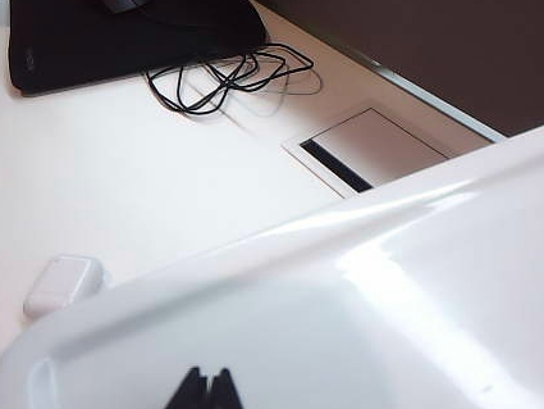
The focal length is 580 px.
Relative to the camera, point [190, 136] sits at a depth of 565 mm.
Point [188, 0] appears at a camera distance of 721 mm.
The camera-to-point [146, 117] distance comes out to 590 mm.
